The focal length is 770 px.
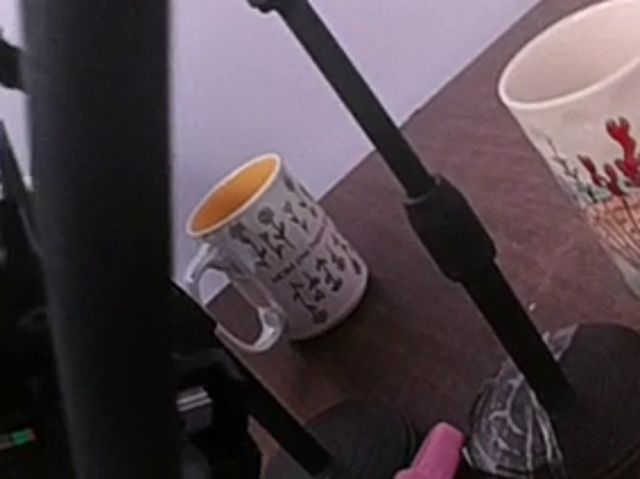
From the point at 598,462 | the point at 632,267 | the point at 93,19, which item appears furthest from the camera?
the point at 632,267

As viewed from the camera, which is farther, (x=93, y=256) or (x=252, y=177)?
(x=252, y=177)

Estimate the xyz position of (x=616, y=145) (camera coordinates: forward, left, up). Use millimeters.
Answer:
(318, -129, 42)

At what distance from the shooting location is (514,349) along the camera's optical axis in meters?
0.33

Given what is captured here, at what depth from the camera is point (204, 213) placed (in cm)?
57.8

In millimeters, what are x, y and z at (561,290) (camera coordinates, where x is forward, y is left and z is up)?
(442, -144, -29)

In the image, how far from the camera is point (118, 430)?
0.218ft

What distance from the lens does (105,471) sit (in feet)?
0.23

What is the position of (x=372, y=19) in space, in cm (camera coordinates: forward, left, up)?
(83.7, -5.9, 24.7)

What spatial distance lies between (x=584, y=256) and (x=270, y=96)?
0.44 metres

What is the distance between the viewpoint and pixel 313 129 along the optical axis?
83.3 centimetres

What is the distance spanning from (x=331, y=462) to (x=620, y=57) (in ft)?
0.88

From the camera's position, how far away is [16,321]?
0.329 ft

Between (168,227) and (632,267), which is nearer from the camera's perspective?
(168,227)

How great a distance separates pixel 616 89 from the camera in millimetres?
302

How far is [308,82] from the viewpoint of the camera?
2.694 feet

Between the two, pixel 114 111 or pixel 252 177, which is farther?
pixel 252 177

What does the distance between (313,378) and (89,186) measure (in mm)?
494

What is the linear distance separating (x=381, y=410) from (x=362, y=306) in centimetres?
13.9

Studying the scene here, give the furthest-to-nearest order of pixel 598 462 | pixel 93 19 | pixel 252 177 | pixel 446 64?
pixel 446 64 → pixel 252 177 → pixel 598 462 → pixel 93 19

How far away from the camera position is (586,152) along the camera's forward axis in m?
0.33

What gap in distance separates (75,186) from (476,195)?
21.93 inches

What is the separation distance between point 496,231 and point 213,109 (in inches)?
14.49
